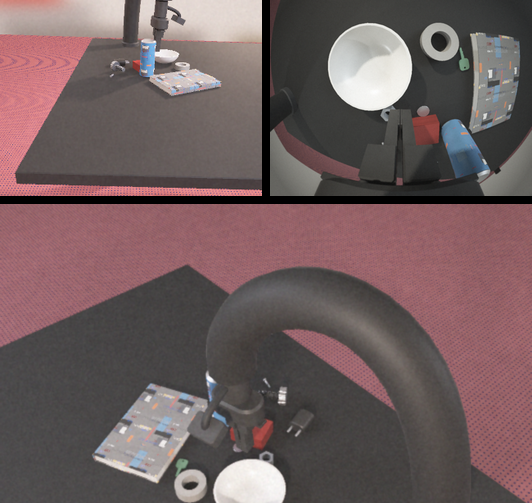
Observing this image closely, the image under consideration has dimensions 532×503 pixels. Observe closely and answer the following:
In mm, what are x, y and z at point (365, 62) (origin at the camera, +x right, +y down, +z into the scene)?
(-59, -58, 162)

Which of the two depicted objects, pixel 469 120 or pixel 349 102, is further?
pixel 469 120

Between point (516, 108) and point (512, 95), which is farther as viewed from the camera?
point (516, 108)

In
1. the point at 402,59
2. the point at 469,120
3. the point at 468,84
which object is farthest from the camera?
the point at 469,120

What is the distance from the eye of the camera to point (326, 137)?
251 mm

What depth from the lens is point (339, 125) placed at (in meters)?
0.226

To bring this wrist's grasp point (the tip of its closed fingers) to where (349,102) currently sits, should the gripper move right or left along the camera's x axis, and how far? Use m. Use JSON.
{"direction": "left", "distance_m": 0.081}

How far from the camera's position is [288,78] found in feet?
0.586

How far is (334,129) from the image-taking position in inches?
9.20

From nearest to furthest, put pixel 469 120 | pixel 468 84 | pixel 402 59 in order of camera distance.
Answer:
pixel 402 59 → pixel 468 84 → pixel 469 120

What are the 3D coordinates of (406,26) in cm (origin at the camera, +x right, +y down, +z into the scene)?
(0.9, -11.2, 14.0)

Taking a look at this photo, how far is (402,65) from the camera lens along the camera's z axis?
15.0 cm

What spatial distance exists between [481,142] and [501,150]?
205mm

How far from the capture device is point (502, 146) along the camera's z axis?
0.861ft

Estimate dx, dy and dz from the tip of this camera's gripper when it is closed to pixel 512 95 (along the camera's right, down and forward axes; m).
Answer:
(0.268, -0.031, 0.024)

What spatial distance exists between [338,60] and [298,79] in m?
0.162

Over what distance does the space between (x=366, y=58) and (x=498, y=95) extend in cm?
26.9

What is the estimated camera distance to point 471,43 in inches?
5.58

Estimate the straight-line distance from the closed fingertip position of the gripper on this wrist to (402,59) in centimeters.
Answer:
8.0

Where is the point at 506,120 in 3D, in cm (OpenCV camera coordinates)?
(32.3, 7.1, 20.9)

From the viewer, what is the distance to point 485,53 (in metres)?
0.130

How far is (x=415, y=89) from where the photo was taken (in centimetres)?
18.3

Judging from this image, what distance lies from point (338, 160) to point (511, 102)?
57.2 cm

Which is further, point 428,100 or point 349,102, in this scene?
point 428,100

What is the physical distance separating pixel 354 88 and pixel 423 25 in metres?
0.155

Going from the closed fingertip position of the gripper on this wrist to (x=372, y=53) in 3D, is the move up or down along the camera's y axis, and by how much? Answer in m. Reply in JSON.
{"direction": "up", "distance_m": 0.096}

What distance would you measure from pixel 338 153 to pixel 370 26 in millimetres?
363
